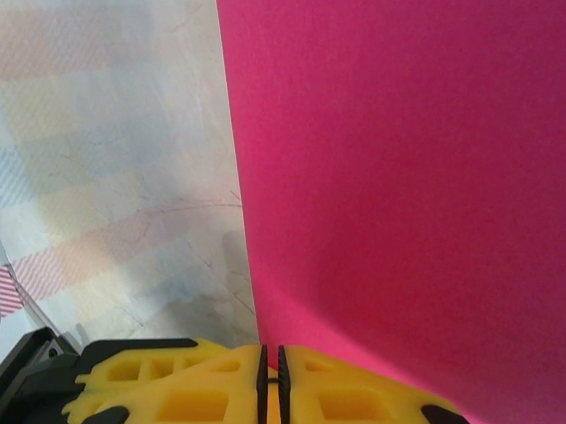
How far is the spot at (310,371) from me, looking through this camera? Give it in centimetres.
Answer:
7.5 centimetres.
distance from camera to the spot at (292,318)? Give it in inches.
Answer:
4.7 inches.
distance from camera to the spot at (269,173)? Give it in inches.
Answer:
4.1 inches.
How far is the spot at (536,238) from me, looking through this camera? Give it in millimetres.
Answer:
66 millimetres.
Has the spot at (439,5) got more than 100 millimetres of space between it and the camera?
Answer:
Nope.
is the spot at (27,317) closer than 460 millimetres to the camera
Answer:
Nope.
